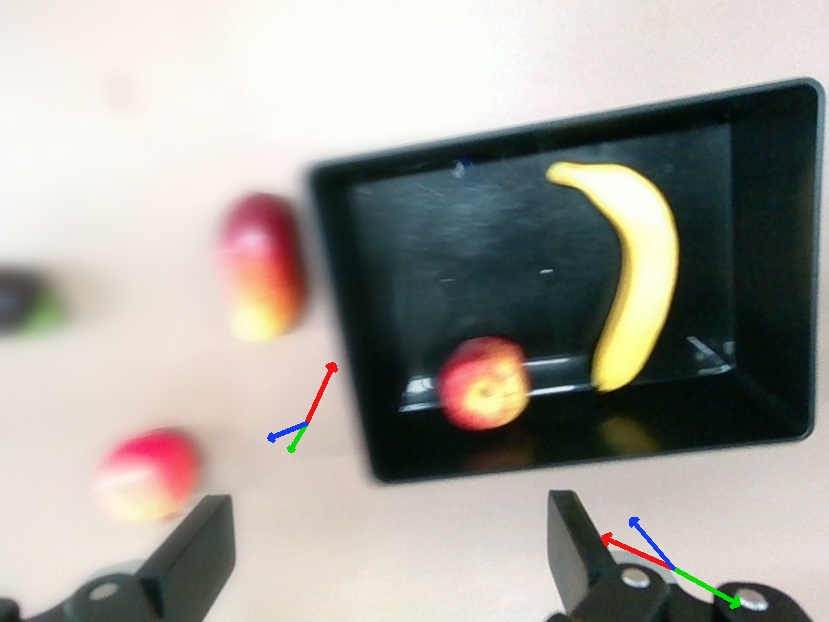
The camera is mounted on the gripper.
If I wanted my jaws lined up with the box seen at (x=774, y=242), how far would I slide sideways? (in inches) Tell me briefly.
10.2 in to the right, more or less.
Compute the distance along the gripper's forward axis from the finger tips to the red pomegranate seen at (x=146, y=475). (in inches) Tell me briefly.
11.4 in from the fingertips.
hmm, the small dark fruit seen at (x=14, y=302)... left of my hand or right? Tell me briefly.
left
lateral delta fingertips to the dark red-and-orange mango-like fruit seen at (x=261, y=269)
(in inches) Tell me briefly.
Estimate: 4.6 in to the left.
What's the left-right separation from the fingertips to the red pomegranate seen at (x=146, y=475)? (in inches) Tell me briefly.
Looks like 9.3 in to the left.
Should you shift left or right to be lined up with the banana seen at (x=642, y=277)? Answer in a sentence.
For the banana seen at (x=642, y=277), it's right.
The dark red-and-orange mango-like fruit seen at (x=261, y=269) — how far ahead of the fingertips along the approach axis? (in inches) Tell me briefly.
Still 9.8 in.
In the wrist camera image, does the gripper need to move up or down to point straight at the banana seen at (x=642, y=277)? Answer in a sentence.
Move up in the image.
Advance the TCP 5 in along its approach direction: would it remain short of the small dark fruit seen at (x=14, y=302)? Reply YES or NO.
YES
